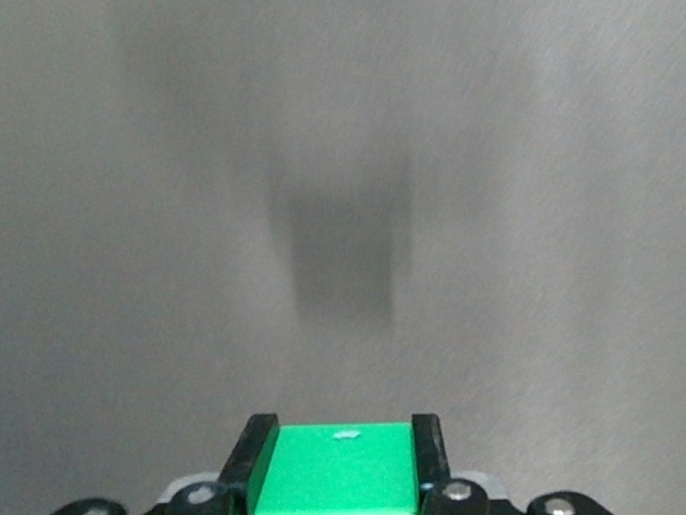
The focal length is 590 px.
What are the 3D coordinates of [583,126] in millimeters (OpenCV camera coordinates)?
(81, -44, 192)

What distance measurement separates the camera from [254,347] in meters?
0.239

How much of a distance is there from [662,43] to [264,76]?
0.134 m

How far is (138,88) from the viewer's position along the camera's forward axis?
0.734ft

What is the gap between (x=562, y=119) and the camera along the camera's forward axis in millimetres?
193

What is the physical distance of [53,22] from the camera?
225mm

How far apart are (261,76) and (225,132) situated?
0.082 ft

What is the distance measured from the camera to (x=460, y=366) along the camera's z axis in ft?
0.729

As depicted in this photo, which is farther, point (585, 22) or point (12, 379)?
point (12, 379)

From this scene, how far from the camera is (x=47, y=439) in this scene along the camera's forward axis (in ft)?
0.895

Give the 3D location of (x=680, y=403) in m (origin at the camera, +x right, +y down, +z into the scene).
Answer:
(0.124, 0.053, 0.207)

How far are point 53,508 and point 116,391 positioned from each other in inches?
2.89

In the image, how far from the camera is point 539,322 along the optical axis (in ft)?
0.694

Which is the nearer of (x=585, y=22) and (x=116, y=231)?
(x=585, y=22)

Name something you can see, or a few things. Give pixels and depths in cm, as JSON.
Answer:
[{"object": "dark blurred block", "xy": [342, 257], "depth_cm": 22.2}, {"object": "green cube", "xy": [336, 505], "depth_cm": 12.1}]

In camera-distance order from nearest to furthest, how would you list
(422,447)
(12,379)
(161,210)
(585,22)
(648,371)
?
(422,447) < (585,22) < (648,371) < (161,210) < (12,379)

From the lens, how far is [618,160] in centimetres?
19.2
